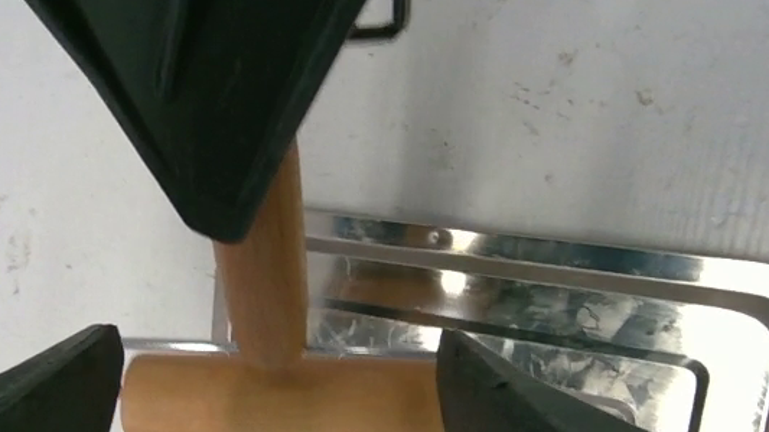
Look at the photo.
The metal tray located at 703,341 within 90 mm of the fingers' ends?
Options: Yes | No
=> No
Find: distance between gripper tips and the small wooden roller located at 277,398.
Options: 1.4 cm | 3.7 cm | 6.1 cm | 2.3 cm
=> 3.7 cm
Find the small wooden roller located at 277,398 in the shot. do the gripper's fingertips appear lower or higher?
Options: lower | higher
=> higher
